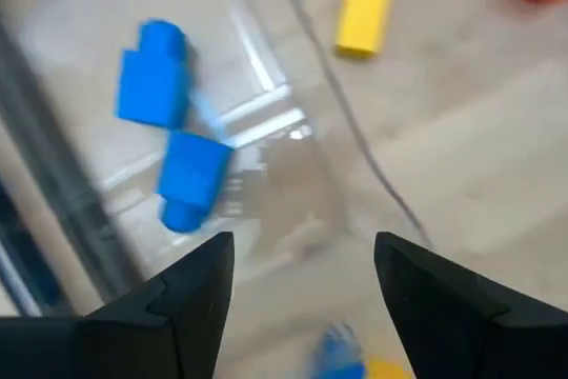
Q1. Is the small blue plastic single-stud brick at 197,159's center x pixel coordinate less than the yellow block at 360,38's?
A1. Yes

Q2. If crop_x is updated from the yellow block at 360,38's center x to the small blue plastic single-stud brick at 197,159's center x, does the crop move toward the left or right?
A2. Left

